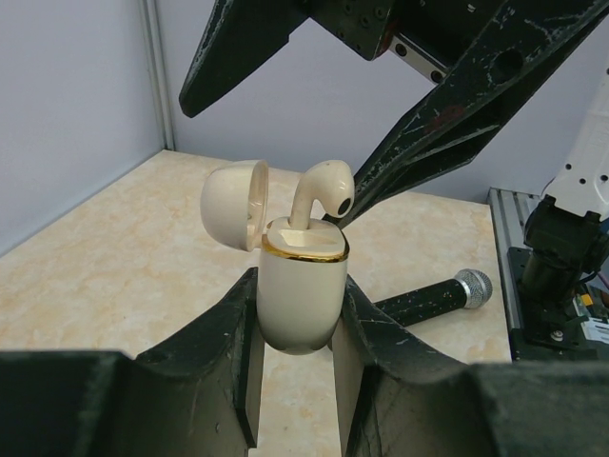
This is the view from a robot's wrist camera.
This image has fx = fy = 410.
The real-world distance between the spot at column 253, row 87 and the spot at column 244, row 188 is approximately 32.6 inches.
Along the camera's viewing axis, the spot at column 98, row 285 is 21.7 inches out.
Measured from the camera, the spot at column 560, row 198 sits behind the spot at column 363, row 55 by 11.3 inches.
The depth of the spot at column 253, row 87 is 34.0 inches.
